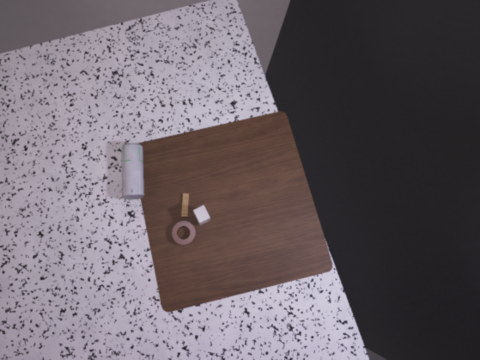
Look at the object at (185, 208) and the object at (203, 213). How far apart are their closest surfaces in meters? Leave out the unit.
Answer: 0.015
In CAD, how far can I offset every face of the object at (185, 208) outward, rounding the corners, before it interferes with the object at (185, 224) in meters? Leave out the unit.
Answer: 0.012
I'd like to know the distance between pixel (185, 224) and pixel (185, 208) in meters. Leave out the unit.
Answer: 0.042
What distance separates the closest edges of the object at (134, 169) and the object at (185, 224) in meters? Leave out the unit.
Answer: 0.104
